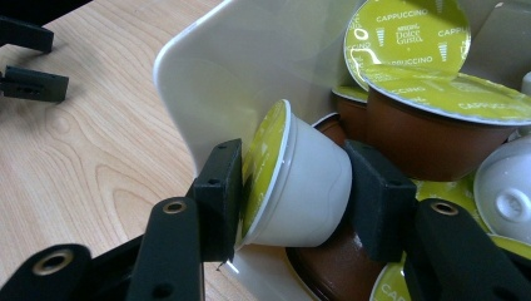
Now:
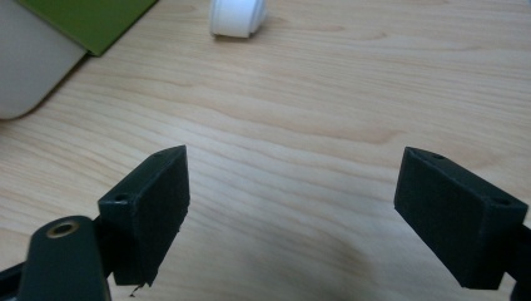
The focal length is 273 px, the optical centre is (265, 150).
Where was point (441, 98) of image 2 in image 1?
out of view
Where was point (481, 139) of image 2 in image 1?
out of view
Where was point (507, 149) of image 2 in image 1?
out of view
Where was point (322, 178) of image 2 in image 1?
out of view
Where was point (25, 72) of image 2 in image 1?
out of view
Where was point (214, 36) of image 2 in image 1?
out of view
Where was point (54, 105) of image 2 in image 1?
out of view
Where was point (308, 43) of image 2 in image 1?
out of view
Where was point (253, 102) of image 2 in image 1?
out of view
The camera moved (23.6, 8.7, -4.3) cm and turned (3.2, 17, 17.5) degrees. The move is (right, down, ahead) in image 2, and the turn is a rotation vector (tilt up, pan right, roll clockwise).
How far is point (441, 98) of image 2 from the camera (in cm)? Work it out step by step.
Match in image 1: out of view, so can't triangulate
Estimated depth: about 16.8 cm
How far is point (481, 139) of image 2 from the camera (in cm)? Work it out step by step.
Match in image 1: out of view, so can't triangulate
Estimated depth: about 14.9 cm
